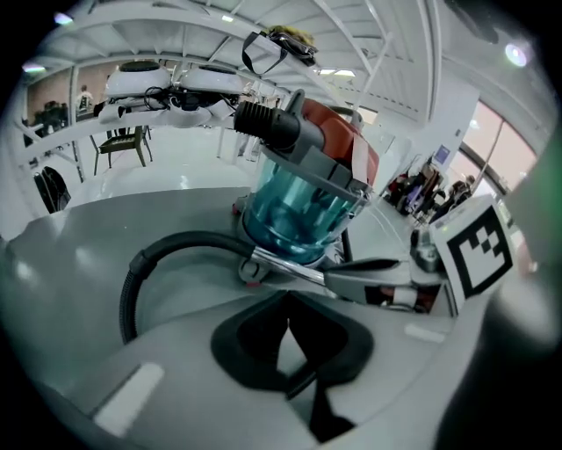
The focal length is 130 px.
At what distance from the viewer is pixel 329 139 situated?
19.1 cm

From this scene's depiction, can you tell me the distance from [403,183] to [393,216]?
1567 mm

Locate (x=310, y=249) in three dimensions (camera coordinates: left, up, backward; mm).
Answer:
(-69, -63, -343)

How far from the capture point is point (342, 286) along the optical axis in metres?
0.122

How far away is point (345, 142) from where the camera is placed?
0.623 feet

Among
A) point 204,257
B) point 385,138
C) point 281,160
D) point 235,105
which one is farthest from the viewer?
point 385,138

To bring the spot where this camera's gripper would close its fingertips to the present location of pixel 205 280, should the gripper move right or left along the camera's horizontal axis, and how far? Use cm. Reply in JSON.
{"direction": "left", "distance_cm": 21.9}

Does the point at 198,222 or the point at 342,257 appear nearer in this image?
the point at 198,222

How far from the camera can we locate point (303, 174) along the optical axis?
0.678 feet

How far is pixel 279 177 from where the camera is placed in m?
0.254

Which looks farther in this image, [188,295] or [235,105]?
[235,105]

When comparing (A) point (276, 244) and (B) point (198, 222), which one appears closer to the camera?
(A) point (276, 244)

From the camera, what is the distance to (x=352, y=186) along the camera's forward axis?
216 millimetres

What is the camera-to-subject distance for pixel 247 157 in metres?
2.391

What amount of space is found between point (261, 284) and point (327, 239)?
23.1cm

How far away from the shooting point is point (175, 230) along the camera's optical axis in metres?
0.372

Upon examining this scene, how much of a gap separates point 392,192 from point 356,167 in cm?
389.0

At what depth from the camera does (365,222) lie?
1065mm

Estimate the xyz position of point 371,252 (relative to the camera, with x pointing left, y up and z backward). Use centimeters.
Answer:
(-53.4, -16.8, -72.2)

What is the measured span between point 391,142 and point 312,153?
4323mm

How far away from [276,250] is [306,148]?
0.245m

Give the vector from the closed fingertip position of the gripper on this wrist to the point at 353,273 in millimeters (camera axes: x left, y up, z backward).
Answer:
(-62, 4, -11)

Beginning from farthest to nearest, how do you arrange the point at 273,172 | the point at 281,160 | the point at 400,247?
the point at 400,247 → the point at 273,172 → the point at 281,160

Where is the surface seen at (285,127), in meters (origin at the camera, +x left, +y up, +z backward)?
(-0.002, 0.144, -0.169)

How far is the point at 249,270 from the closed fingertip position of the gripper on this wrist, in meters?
0.218

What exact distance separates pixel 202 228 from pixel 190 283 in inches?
7.91

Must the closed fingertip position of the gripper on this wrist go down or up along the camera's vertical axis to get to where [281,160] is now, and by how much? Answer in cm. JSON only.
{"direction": "up", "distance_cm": 16.5}
